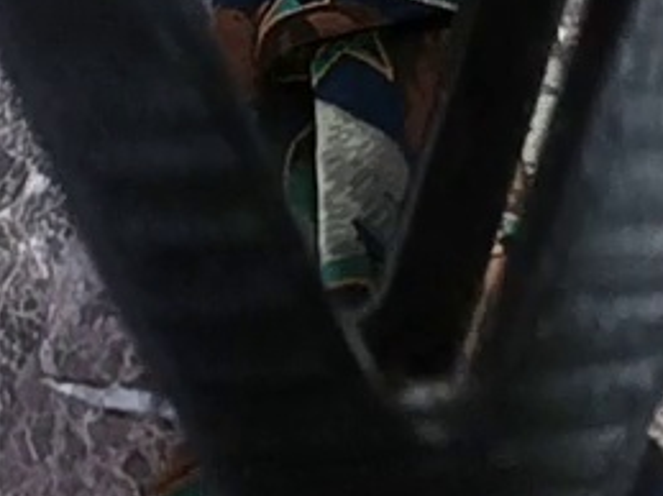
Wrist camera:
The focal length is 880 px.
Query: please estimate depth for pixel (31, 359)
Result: 14.3 cm.
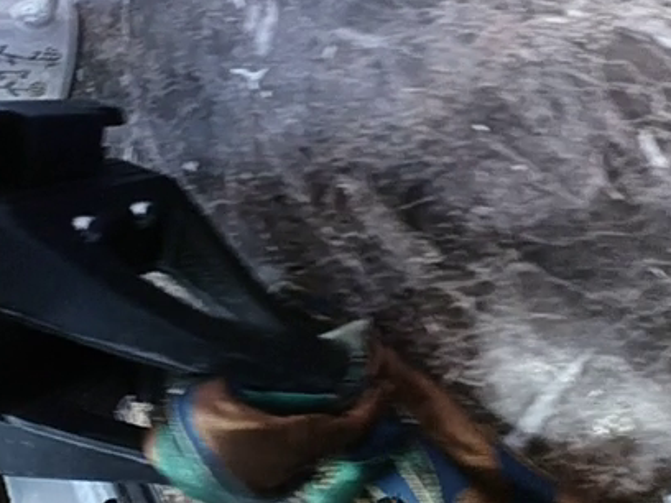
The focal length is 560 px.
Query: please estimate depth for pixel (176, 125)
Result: 20.5 cm.
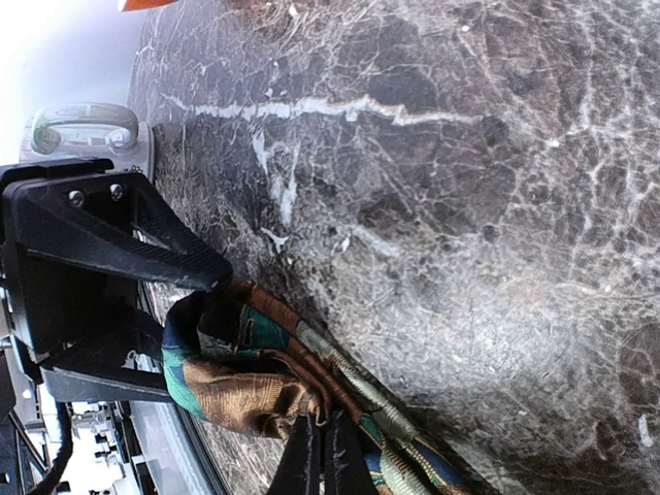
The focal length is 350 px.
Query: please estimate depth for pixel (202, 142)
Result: 18.4 cm.
